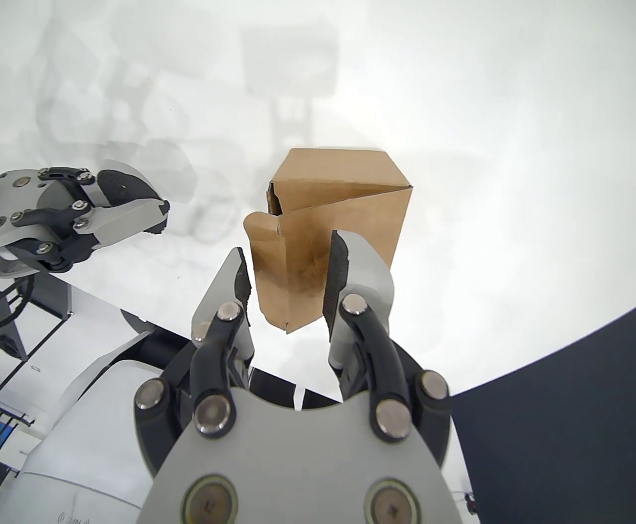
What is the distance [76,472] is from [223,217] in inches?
15.89

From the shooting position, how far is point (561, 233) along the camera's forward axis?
218 millimetres

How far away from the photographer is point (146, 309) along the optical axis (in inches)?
14.04

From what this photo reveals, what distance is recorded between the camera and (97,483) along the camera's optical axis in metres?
0.289

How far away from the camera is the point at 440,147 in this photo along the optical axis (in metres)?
0.190

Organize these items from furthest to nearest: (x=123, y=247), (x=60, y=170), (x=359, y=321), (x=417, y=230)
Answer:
(x=123, y=247), (x=417, y=230), (x=60, y=170), (x=359, y=321)

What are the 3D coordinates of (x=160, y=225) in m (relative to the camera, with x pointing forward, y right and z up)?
(0.191, -0.119, 0.025)

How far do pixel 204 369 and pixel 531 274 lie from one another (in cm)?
33.8

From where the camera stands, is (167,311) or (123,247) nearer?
(123,247)

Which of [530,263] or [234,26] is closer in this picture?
[234,26]

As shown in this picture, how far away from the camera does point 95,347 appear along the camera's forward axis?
5.851 feet

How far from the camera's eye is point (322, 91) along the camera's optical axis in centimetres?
17.7

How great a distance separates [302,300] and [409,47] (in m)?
0.188

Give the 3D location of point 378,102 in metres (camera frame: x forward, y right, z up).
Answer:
(0.178, 0.055, 0.118)

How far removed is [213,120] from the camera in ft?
0.650

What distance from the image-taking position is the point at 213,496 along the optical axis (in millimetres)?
46

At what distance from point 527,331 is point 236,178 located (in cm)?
42.2
